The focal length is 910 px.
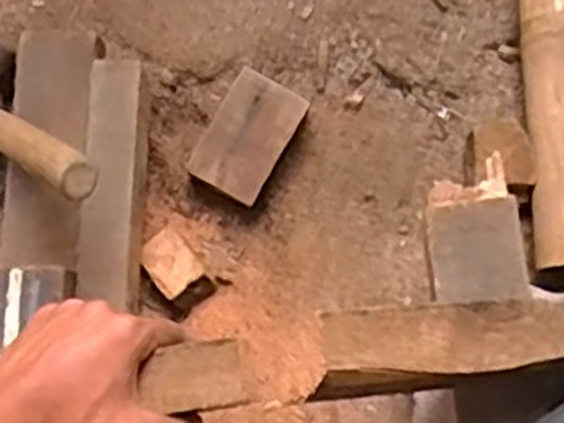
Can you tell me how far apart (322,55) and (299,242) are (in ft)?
0.517

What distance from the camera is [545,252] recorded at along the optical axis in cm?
67.3

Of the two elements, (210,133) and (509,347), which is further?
(210,133)

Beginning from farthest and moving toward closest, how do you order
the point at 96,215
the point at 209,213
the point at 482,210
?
the point at 209,213 → the point at 96,215 → the point at 482,210

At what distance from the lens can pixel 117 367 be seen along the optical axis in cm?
52.1

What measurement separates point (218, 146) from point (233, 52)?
89 mm

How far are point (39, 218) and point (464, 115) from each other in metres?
0.343

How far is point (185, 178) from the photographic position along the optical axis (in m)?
0.750

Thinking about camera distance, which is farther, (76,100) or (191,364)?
(76,100)

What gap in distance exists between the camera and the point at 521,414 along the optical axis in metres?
0.577

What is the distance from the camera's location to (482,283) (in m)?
0.598

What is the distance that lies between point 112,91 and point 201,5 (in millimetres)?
129

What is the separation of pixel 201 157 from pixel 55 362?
24.9 cm

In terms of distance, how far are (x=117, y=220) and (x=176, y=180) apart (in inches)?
3.90

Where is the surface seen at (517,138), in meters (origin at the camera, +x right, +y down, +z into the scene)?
(0.177, -0.055, 0.689)

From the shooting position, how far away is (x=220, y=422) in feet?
2.264

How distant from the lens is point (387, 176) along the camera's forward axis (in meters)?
0.731

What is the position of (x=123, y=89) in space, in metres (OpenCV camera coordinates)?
(-0.118, -0.091, 0.676)

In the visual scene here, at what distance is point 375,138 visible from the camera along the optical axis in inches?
29.33

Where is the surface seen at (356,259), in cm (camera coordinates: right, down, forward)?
(5.8, 3.7, 71.5)

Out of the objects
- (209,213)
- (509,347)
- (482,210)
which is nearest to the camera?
(509,347)

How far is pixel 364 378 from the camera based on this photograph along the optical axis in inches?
18.55

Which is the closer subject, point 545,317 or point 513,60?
point 545,317
